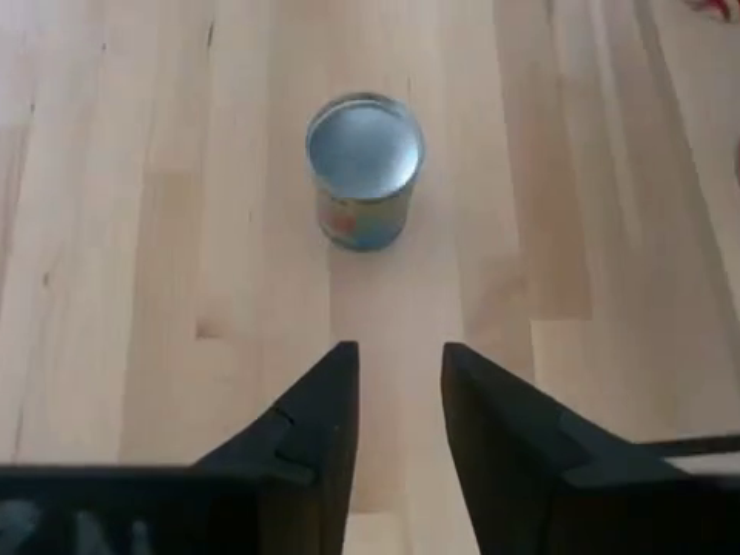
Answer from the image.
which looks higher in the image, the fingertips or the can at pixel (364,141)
The can at pixel (364,141)

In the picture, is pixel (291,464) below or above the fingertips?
Below

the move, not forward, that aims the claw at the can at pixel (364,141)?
Left 0.2 inches, up 1.1 inches

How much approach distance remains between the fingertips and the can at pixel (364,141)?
7.6 inches

